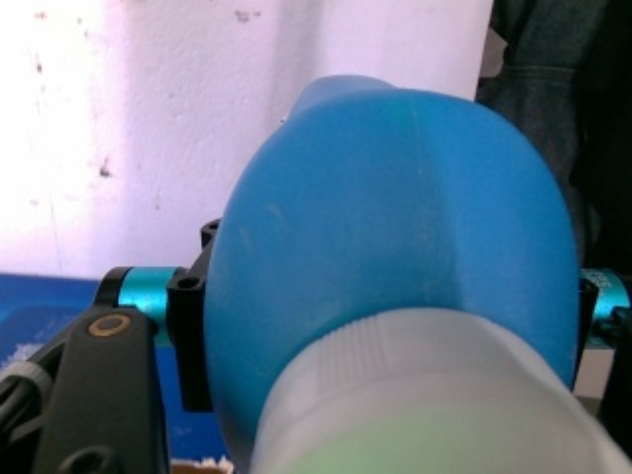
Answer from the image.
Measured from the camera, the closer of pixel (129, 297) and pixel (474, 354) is pixel (474, 354).
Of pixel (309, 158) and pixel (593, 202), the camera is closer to pixel (309, 158).
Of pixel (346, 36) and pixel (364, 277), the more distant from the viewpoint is pixel (346, 36).
